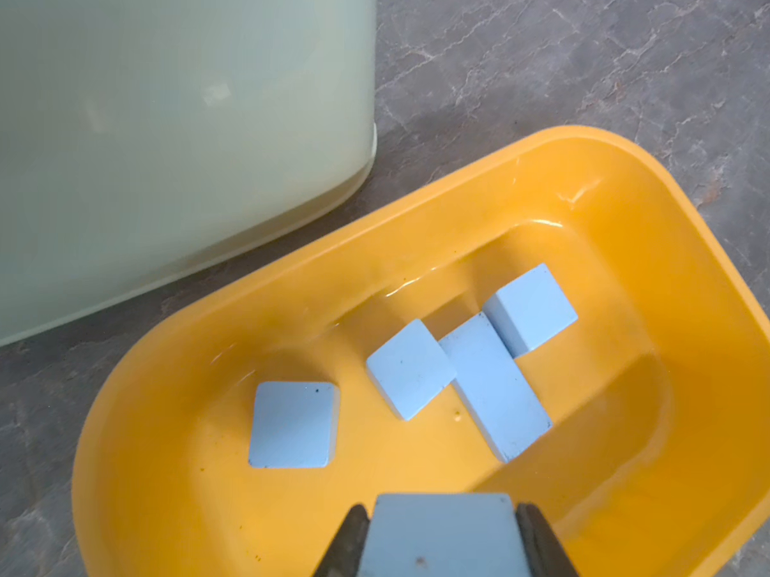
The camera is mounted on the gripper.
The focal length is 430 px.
1. To nest the blue cube @ column 295, row 424 onto the light-blue block @ column 499, row 397, which horizontal direction must the blue cube @ column 295, row 424 move as the camera sees it: right or left?
Right
2. After the wrist spins the camera half a turn around its viewing axis, where would the blue cube @ column 295, row 424 be relative to the light-blue block @ column 499, row 397: right or left?
Right
3. If only the left half of the picture were kept, would the part of the yellow tray @ column 661, row 466 be cropped out?
Yes
